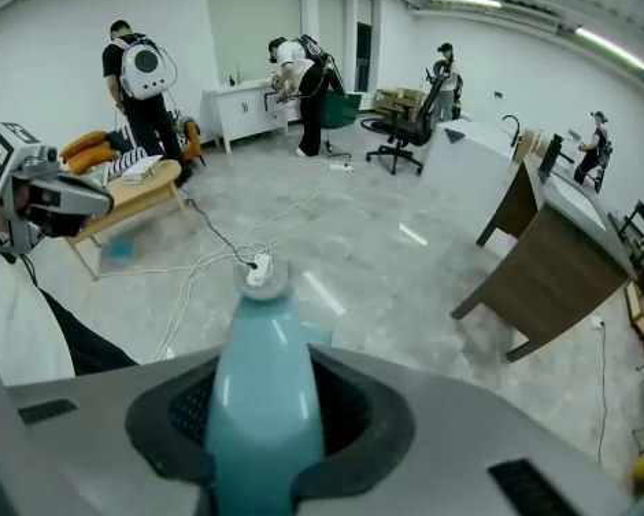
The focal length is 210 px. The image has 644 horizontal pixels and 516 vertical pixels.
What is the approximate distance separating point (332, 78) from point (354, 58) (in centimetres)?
224.8

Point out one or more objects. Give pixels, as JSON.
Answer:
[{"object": "brown desk", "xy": [551, 265]}]

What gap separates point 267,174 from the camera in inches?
74.26

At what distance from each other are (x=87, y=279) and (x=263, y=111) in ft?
8.699

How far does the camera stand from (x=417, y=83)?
3.751m

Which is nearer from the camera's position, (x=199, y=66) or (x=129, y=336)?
(x=129, y=336)

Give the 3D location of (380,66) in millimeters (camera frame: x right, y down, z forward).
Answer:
(1380, -3766, 3256)

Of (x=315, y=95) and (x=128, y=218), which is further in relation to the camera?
(x=315, y=95)

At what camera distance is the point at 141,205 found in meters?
0.914

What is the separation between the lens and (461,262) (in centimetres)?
132.4

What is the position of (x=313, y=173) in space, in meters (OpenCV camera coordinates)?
(-0.067, -0.822, 1.936)

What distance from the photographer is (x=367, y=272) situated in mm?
1217

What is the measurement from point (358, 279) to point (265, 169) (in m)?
1.500

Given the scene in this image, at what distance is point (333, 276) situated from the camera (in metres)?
1.177

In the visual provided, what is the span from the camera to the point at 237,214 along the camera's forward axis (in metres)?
1.462

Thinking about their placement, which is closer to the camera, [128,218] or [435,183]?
[128,218]

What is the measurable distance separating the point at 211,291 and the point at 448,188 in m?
2.175

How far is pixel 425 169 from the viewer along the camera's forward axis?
1.935 metres
